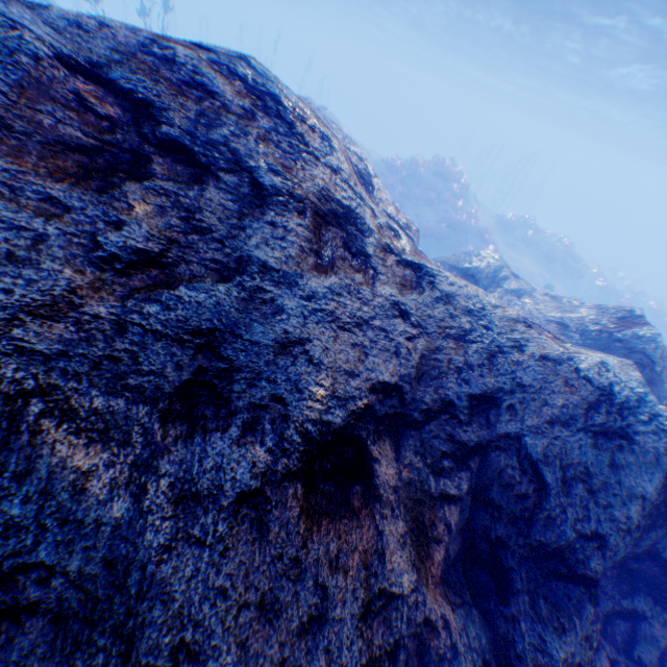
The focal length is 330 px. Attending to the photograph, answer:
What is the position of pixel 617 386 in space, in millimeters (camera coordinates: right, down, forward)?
(3037, 563, 3566)

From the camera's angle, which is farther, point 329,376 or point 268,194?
point 268,194

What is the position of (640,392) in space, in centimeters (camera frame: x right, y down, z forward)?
(331, 64, 360)

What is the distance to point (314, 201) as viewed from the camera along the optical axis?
274cm

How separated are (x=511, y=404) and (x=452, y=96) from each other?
285 ft

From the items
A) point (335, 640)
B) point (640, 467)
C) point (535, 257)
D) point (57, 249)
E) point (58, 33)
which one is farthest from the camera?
point (535, 257)

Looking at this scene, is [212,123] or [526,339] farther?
[526,339]

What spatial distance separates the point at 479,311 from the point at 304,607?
10.4 ft

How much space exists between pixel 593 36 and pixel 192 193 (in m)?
27.7

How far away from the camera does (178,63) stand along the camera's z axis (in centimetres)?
256

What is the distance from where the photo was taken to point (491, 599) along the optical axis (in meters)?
2.95

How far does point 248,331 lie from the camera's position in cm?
216

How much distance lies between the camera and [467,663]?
2.35 meters

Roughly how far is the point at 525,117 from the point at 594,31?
47032 mm

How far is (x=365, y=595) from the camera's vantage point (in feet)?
6.92

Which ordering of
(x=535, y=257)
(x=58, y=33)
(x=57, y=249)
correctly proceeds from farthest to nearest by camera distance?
1. (x=535, y=257)
2. (x=58, y=33)
3. (x=57, y=249)

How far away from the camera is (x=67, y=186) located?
1.86 m

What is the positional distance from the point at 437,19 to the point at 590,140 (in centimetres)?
4043

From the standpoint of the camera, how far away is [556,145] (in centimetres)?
7812

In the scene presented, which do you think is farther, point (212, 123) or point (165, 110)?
point (212, 123)

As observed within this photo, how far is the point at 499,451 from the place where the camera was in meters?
3.10

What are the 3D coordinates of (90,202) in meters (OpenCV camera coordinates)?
(-1.37, -0.74, 1.88)

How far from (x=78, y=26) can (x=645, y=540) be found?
6755 mm
